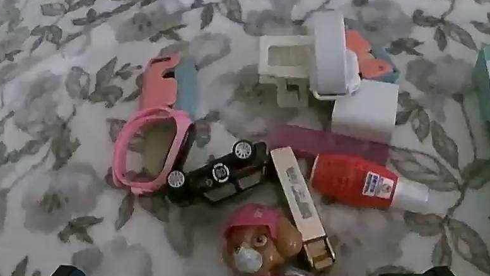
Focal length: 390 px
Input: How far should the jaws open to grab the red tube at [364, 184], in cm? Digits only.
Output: 2.8
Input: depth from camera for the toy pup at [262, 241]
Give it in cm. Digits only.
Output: 20.6
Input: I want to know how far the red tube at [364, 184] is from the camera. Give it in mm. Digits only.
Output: 229
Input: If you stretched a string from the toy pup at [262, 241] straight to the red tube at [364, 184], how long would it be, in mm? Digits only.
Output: 73
